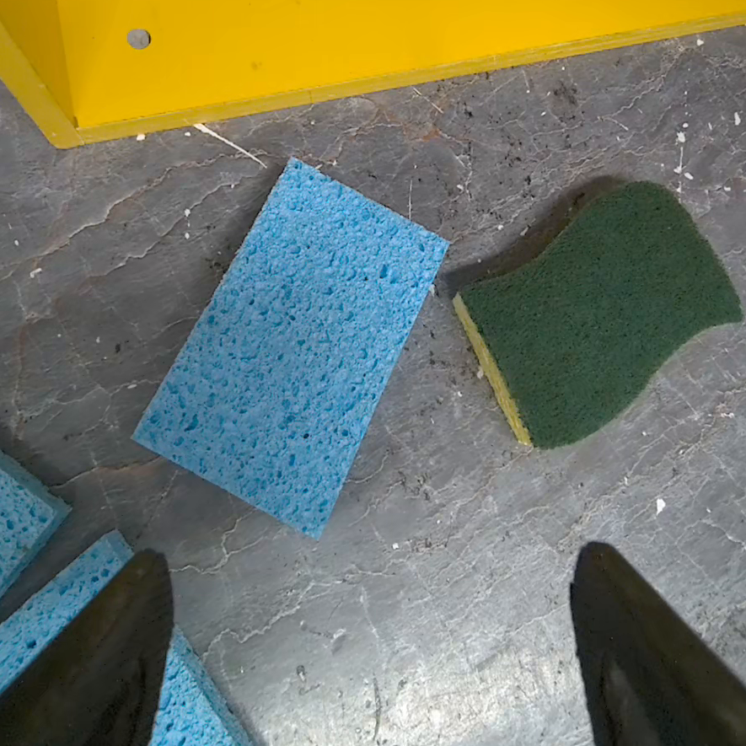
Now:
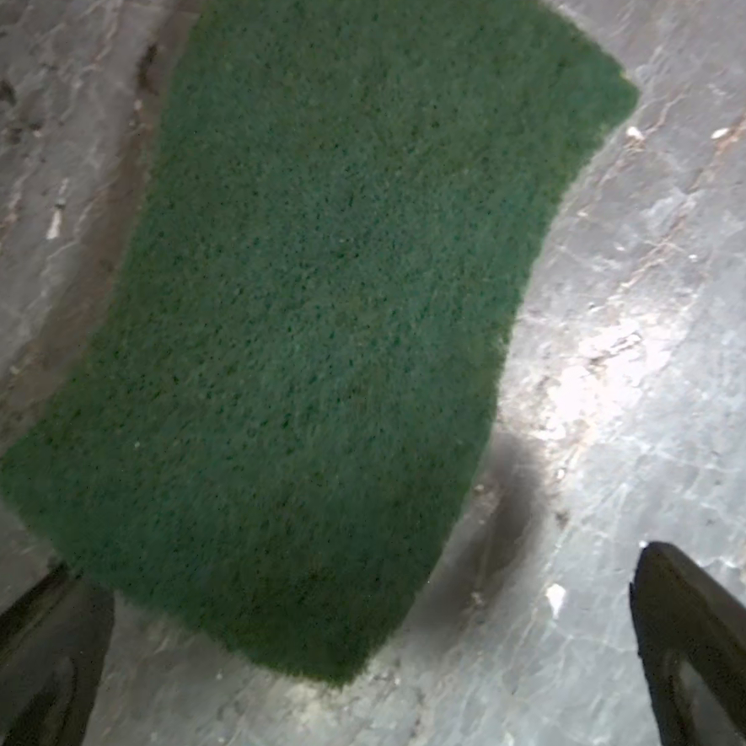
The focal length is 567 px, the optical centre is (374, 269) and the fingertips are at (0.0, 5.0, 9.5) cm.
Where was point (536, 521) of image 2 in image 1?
[663, 465]
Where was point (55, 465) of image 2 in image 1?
[492, 308]
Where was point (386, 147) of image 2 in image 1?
[648, 272]
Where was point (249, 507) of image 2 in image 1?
[551, 353]
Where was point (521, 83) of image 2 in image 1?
[703, 282]
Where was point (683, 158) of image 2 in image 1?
out of view
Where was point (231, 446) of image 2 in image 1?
[557, 328]
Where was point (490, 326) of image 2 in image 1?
[659, 354]
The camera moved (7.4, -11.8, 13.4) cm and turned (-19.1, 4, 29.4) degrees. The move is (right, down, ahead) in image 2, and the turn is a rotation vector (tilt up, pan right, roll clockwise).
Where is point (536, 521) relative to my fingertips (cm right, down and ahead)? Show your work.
Same point in image 1: (663, 465)
Lens distortion: small
With the camera's turn undone = (663, 465) rotated by (19.1, -4, -29.4) degrees = (621, 127)
Parallax in y = 127 - 521 = -394 px
Pixels from centre = 127 - 269 = -142 px
Depth = (focal length * move down - pixels from centre * move ahead) / parallax = (567 * (-11.8) - (-142) * 13.4) / (-394) = (-6690.6 - (-1902.8)) / (-394) = -4787.8 / (-394) = 12.2 cm
Right of the camera ≈ 3.5 cm
Down from the camera ≈ 5.1 cm
From the fingertips = (right, down, depth) - fingertips = (3.5, 5.1, 12.2) - (0.0, 5.0, 9.5) = (3.5, 0.1, 2.7) cm
Would the fingertips close on that exact spot? no
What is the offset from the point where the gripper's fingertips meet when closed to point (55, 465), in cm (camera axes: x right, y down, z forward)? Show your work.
Same point in image 1: (492, 308)
Lens distortion: small
With the camera's turn undone = (492, 308) rotated by (19.1, -4, -29.4) degrees = (412, 68)
Parallax in y = 68 - 465 = -397 px
Pixels from centre = 68 - 269 = -201 px
Depth = (focal length * move down - pixels from centre * move ahead) / parallax = (567 * (-11.8) - (-201) * 13.4) / (-397) = (-6690.6 - (-2693.4)) / (-397) = -3997.2 / (-397) = 10.1 cm
Right of the camera ≈ -5.7 cm
Down from the camera ≈ 3.3 cm
From the fingertips = (right, down, depth) - fingertips = (-5.7, 3.3, 10.1) - (0.0, 5.0, 9.5) = (-5.7, -1.7, 0.6) cm
Would the fingertips close on that exact spot? no
